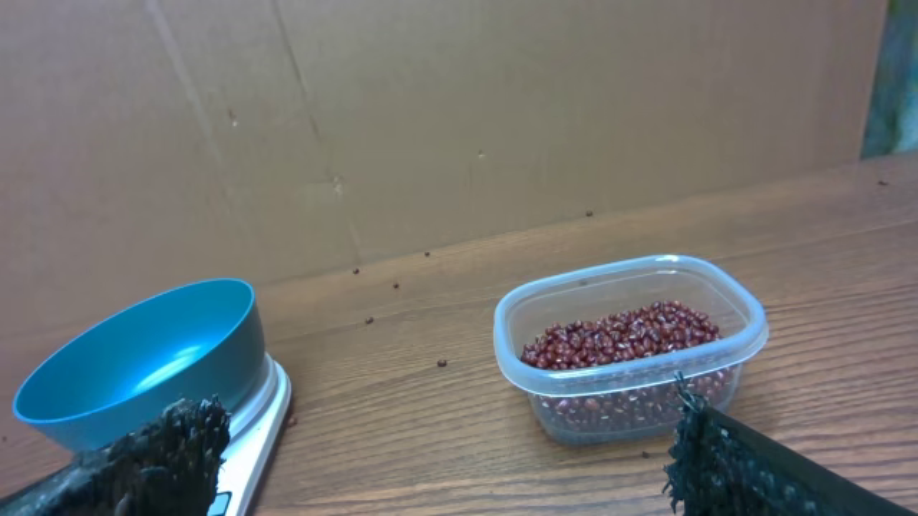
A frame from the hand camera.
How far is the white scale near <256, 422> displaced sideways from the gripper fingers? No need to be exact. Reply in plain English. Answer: About 15 centimetres to the left.
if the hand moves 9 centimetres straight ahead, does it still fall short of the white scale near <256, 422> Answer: Yes
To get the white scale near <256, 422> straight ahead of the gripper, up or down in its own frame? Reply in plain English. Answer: It's down.
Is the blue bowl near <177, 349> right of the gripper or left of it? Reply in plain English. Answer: Going by the photo, left.
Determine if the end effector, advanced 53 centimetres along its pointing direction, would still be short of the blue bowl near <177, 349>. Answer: No
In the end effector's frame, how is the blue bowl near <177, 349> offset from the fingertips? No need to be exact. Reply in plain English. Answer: You'd move 26 centimetres to the left, 18 centimetres down and 28 centimetres forward.
